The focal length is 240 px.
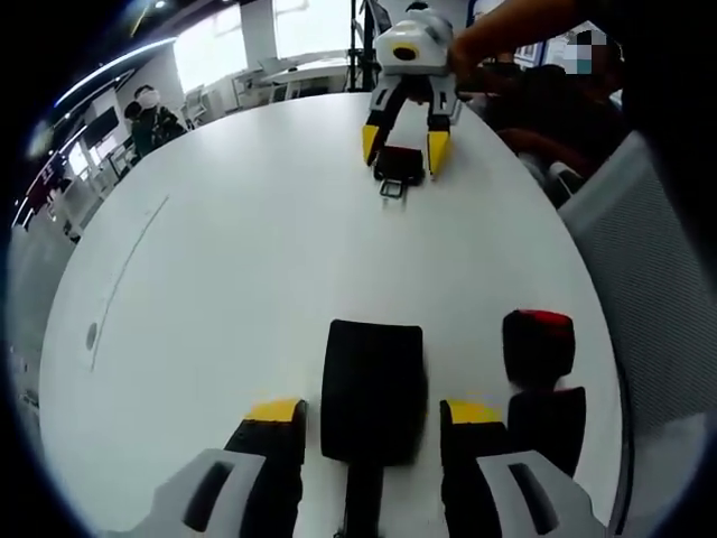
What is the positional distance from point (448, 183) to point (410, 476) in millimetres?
266

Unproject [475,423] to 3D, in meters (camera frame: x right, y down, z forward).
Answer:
(0.042, 0.055, 0.078)

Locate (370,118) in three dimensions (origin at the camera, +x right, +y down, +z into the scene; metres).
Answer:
(0.000, -0.191, 0.219)

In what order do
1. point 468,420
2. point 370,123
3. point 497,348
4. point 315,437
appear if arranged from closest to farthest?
point 468,420 → point 315,437 → point 497,348 → point 370,123

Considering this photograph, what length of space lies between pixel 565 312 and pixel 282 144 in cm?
41.4

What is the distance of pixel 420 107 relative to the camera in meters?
0.398

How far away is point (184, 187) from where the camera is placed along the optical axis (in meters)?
0.265

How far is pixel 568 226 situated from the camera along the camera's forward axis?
0.700 ft

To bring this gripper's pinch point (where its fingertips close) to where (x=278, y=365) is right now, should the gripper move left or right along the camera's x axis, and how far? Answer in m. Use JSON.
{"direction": "left", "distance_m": 0.063}

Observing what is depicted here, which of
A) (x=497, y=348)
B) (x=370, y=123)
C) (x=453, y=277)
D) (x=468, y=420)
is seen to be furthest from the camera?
(x=370, y=123)

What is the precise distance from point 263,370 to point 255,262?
90 mm

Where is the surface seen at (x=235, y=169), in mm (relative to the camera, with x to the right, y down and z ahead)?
(-192, -168, 270)

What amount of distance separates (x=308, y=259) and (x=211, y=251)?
0.106 m

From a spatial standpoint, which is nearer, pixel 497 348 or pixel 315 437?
pixel 315 437

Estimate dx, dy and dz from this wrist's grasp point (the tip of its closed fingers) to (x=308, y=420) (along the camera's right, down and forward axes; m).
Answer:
(-0.040, 0.020, 0.006)

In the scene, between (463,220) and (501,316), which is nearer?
(501,316)

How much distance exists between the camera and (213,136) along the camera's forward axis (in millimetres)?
386

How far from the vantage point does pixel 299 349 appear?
145mm

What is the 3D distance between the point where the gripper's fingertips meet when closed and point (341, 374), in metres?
0.025

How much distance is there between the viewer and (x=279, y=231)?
199 millimetres

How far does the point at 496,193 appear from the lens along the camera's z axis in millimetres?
230

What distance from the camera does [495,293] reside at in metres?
0.164

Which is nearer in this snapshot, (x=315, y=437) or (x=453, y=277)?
(x=315, y=437)

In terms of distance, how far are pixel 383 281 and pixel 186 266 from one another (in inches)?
7.56

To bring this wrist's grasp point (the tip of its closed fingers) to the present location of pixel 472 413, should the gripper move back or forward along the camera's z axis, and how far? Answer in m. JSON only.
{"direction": "back", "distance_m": 0.030}

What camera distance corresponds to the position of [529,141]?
0.569 metres

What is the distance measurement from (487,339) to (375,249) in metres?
0.108
